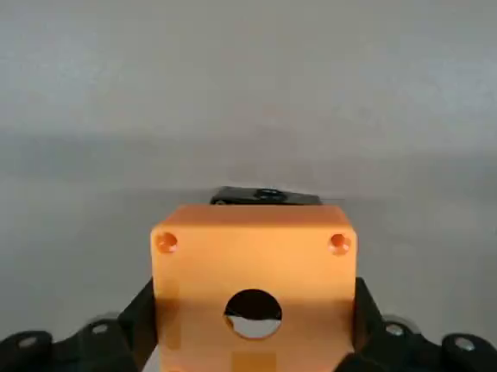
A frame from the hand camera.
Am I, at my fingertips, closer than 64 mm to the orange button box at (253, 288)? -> yes
